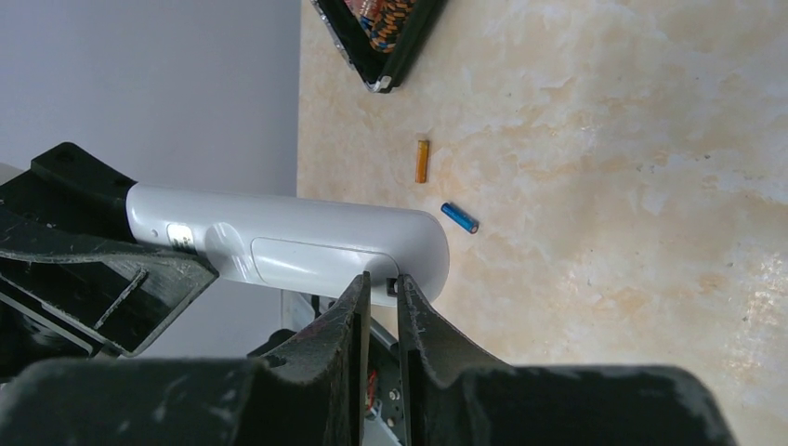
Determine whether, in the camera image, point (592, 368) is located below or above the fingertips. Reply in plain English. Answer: Point (592, 368) appears below the fingertips in the camera image.
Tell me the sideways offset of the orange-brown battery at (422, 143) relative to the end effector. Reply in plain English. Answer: Roughly 3.3 centimeters right.
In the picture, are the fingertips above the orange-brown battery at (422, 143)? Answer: No.
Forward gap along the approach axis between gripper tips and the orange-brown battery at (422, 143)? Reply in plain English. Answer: 24.4 centimeters.
